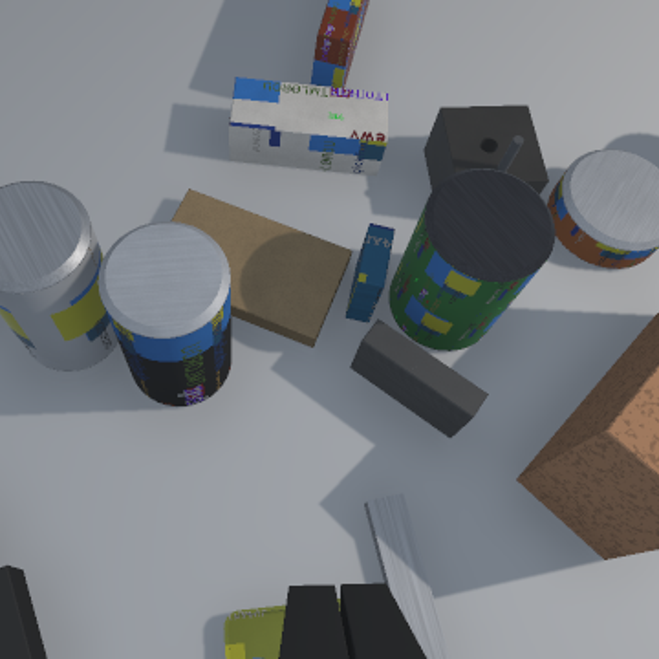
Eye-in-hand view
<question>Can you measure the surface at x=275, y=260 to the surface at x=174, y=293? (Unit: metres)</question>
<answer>0.14 metres</answer>
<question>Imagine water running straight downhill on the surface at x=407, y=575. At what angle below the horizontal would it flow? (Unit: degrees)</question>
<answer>0°</answer>
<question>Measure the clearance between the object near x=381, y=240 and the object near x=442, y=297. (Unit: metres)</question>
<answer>0.01 metres</answer>
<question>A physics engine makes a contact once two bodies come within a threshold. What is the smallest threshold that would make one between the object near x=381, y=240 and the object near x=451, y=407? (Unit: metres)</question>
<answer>0.02 metres</answer>
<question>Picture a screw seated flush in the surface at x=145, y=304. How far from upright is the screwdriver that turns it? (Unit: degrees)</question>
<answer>0°</answer>
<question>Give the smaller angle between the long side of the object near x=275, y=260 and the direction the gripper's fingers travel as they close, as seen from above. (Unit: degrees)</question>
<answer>23°</answer>
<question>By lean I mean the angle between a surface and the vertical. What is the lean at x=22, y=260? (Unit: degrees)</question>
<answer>90°</answer>
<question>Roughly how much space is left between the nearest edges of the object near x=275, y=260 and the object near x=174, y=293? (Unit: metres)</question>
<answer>0.01 metres</answer>
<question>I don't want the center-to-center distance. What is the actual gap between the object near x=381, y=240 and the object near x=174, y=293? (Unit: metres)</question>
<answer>0.08 metres</answer>
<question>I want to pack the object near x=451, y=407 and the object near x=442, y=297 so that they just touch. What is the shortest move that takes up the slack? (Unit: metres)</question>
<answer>0.02 metres</answer>
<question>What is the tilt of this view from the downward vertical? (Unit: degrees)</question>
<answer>24°</answer>
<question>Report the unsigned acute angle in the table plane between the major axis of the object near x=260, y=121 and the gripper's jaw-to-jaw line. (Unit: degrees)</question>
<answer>6°</answer>
